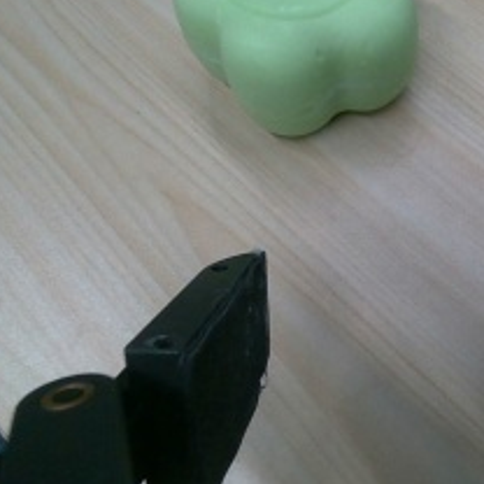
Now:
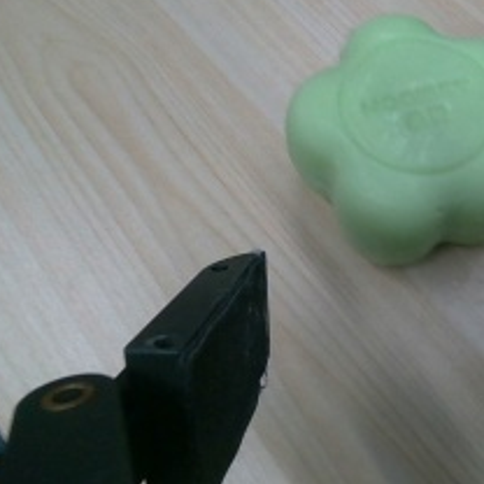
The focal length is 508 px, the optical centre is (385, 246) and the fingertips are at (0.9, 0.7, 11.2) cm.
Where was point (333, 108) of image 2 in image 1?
out of view
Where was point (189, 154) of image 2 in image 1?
[100, 65]
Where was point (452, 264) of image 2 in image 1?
[359, 134]
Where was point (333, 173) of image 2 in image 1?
[218, 36]
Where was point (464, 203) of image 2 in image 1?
[343, 45]
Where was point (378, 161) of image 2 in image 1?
[254, 12]
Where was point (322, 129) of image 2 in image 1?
out of view
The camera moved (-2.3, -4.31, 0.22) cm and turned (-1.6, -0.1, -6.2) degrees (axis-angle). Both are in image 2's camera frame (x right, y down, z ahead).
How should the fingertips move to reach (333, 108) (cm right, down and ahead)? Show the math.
Same point in image 1: out of view, so can't triangulate
Depth ≈ 12.3 cm
Right of the camera = (x − centre x) × depth ÷ focal length = (333 − 385) × 12.3 ÷ 508 = -1.3 cm
Down from the camera = (y − centre y) × depth ÷ focal length = (108 − 246) × 12.3 ÷ 508 = -3.3 cm
From the fingertips = (right, down, depth) − fingertips = (-1.3, -3.3, 12.3) − (0.9, 0.7, 11.2) = (-2.2, -4.0, 1.1) cm
Between the fingers? no
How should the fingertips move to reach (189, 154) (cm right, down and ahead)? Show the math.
Same point in image 1: (100, 65)
Lens distortion: small
With the camera's turn undone = (100, 65) rotated by (1.6, 0.1, 6.2) degrees = (120, 19)
Disparity in y = 19 − 154 = -135 px
Pixels from centre = 19 − 246 = -227 px
Depth = (focal length × move down − pixels from centre × move ahead) ÷ disparity = (508 × (-4.31) − (-227) × 0.22) ÷ (-135) = (-2189.48 − (-49.94)) ÷ (-135) = -2139.54 ÷ (-135) = 15.8 cm
Right of the camera = (x − centre x) × depth ÷ focal length = (189 − 385) × 15.8 ÷ 508 = -6.1 cm
Down from the camera = (y − centre y) × depth ÷ focal length = (154 − 246) × 15.8 ÷ 508 = -2.9 cm
From the fingertips = (right, down, depth) − fingertips = (-6.1, -2.9, 15.8) − (0.9, 0.7, 11.2) = (-7.0, -3.6, 4.6) cm
Between the fingers? no
